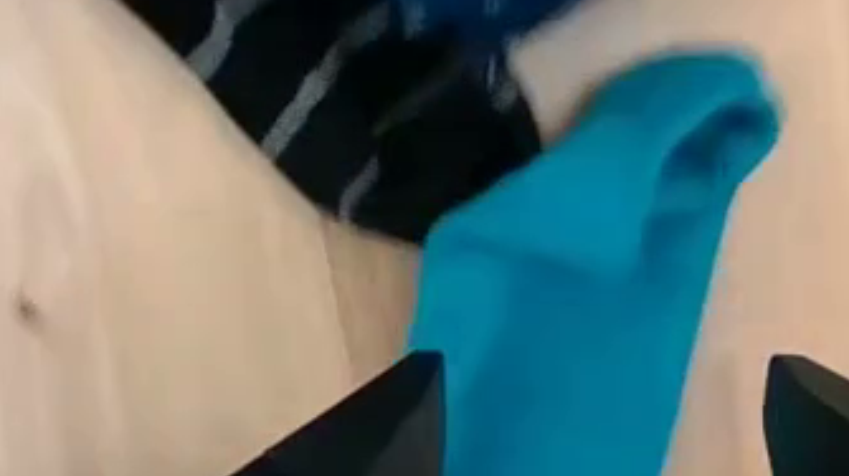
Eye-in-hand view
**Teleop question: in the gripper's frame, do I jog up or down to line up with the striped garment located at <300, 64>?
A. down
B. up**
B

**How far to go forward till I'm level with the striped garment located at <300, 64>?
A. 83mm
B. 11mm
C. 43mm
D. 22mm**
A

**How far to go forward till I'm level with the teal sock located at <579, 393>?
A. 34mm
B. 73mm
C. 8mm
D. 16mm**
B

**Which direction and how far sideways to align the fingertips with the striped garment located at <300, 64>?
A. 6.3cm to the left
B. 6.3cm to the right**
A

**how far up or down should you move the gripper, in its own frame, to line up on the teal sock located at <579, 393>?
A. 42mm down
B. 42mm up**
A

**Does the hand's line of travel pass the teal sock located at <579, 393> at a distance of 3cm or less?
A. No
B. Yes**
A

